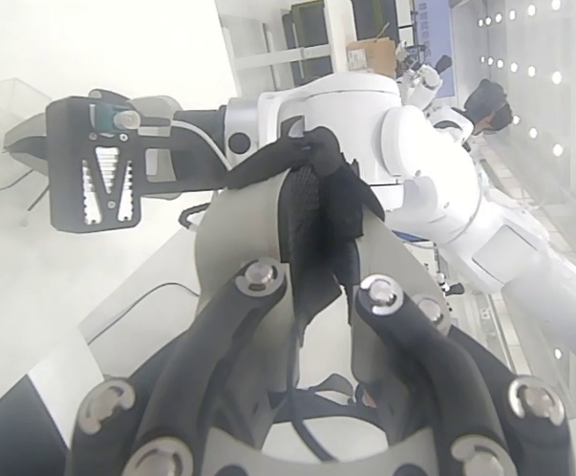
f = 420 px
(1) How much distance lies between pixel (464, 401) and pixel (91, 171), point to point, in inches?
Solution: Approximately 8.0 in.
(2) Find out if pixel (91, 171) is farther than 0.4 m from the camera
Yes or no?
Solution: No.
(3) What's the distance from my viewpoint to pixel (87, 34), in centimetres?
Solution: Approximately 42.2 cm.
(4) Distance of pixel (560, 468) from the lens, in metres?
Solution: Approximately 0.067 m.
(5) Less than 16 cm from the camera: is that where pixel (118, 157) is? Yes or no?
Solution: No.
